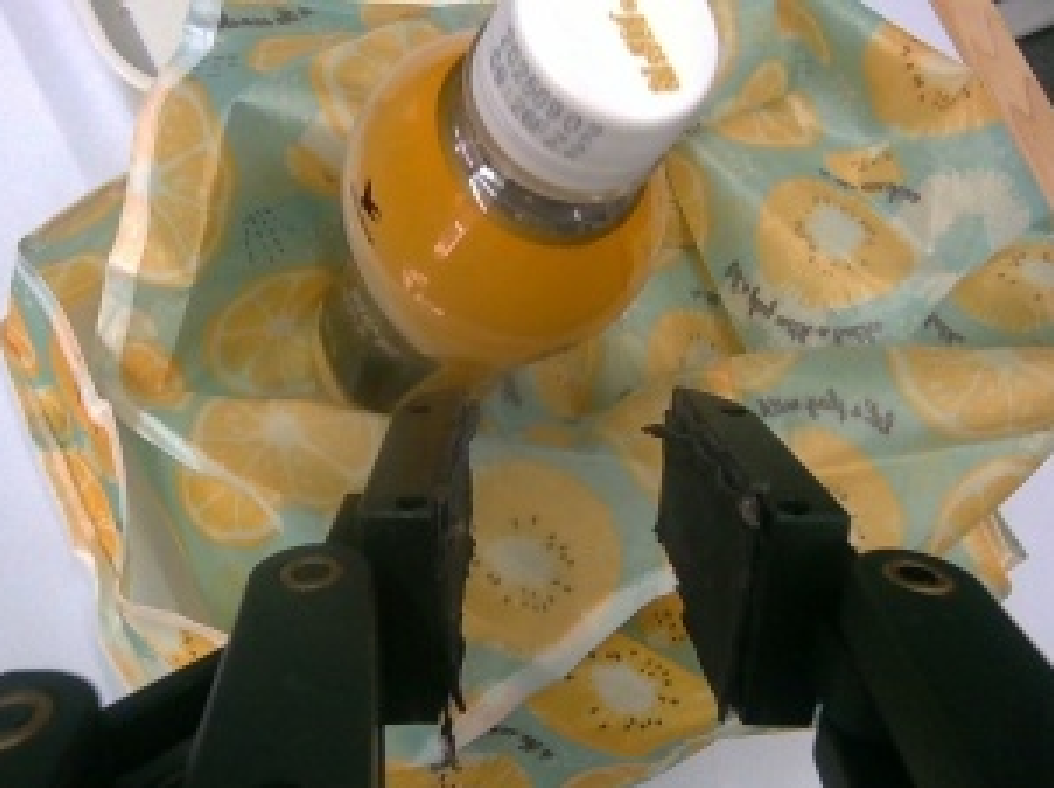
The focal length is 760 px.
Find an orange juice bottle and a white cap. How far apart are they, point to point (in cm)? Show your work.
Orange juice bottle: pixel (523, 124), depth ≈ 10.1 cm
White cap: pixel (593, 68), depth ≈ 9.4 cm
Gap across the image ≈ 0.9 cm
Depth gap = 10.1 − 9.4 = 0.7 cm
Distance = √(gap across the image² + depth gap²) = √(0.9² + 0.7²) = 1.1 cm
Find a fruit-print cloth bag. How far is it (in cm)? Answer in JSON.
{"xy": [856, 302], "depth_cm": 21.8}
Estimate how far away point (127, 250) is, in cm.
18.9
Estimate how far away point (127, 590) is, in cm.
17.6
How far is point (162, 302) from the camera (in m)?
0.20
